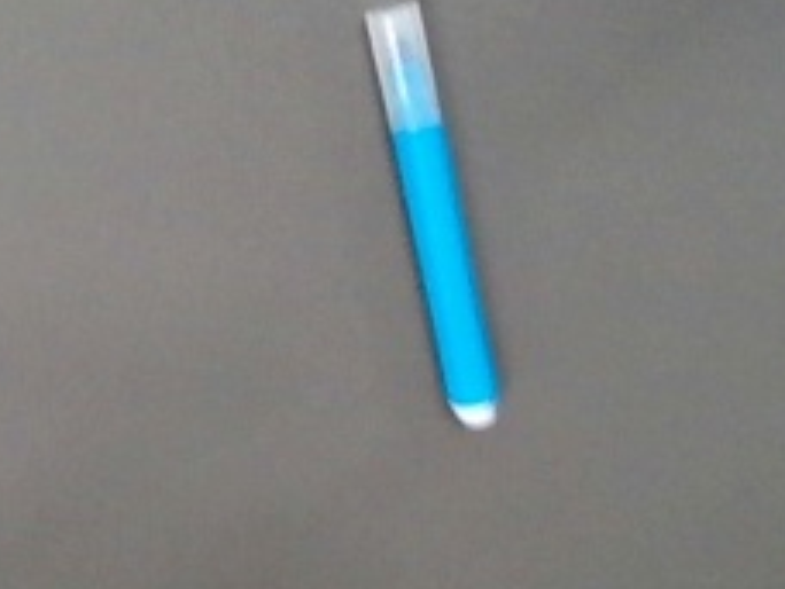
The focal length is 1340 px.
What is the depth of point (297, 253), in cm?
41.1
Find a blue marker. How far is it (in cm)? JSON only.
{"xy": [394, 25], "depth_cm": 38.3}
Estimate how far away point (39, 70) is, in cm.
38.2
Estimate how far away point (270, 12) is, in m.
0.381
